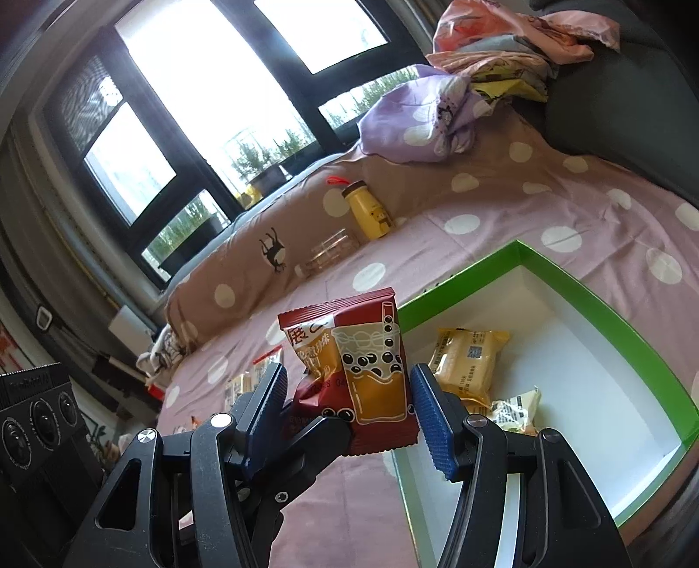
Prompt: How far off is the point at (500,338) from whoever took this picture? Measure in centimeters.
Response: 23.1 cm or so.

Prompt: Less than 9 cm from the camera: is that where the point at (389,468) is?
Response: no

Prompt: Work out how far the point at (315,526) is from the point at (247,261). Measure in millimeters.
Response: Looks like 615 mm.

